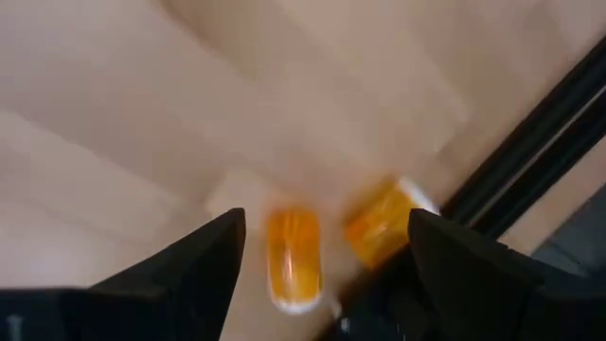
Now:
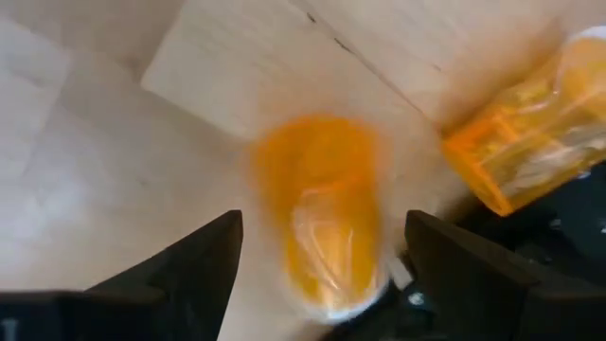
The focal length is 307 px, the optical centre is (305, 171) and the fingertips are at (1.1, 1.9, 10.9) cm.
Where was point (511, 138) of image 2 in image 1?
[372, 229]
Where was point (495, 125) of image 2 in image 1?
[364, 222]
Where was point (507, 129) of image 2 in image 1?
[372, 224]
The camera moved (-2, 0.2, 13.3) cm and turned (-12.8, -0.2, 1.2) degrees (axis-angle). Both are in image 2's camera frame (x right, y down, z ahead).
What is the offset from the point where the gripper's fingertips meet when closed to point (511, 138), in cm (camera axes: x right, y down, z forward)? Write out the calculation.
Same point in image 1: (372, 229)
Lens distortion: small
With the camera's turn undone = (372, 229) rotated by (12.8, 0.2, -1.2) degrees = (372, 158)
Parallax in x = 372 - 511 = -139 px
Pixels from centre = 372 - 305 = 67 px
Depth = (focal length · move right - pixels from centre · move ahead) / parallax = (307 · (-2) - 67 · 13.3) / (-139) = (-614 - 891.1) / (-139) = -1505.1 / (-139) = 10.8 cm
Right of the camera ≈ 7.4 cm
Down from the camera ≈ -1.2 cm
From the fingertips = (right, down, depth) - fingertips = (7.4, -1.2, 10.8) - (1.1, 1.9, 10.9) = (6.3, -3.1, -0.1) cm
Would closing now pinch that exact spot? no
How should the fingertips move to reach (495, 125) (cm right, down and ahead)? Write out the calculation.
Same point in image 1: (364, 222)
Lens distortion: small
With the camera's turn undone = (364, 222) rotated by (12.8, 0.2, -1.2) degrees = (365, 152)
Parallax in x = 365 - 495 = -130 px
Pixels from centre = 365 - 305 = 60 px
Depth = (focal length · move right - pixels from centre · move ahead) / parallax = (307 · (-2) - 60 · 13.3) / (-130) = (-614 - 798) / (-130) = -1412 / (-130) = 10.9 cm
Right of the camera = (x - centre x) · depth / focal length = (495 - 305) · 10.9 / 307 = 6.7 cm
Down from the camera = (y - centre y) · depth / focal length = (125 - 171) · 10.9 / 307 = -1.6 cm
From the fingertips = (right, down, depth) - fingertips = (6.7, -1.6, 10.9) - (1.1, 1.9, 10.9) = (5.6, -3.5, 0.0) cm
Would closing now pinch that exact spot? no
